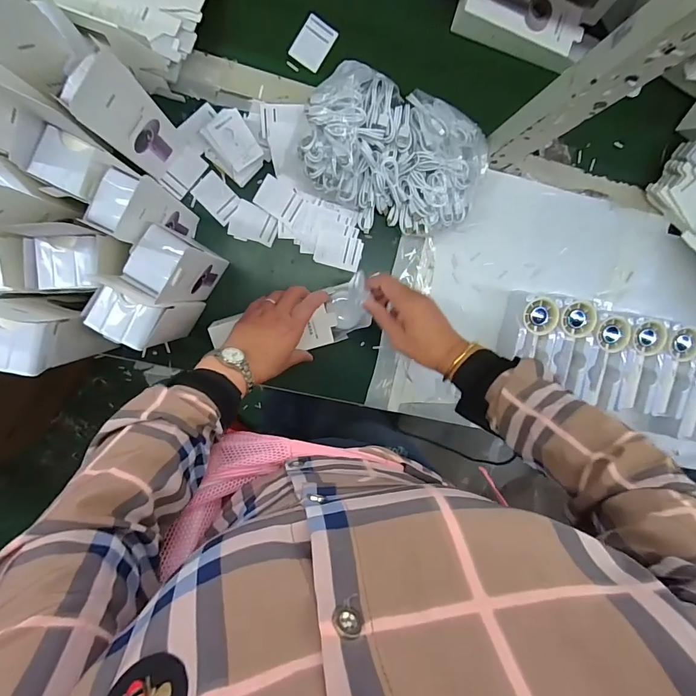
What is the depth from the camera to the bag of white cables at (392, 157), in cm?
57.8
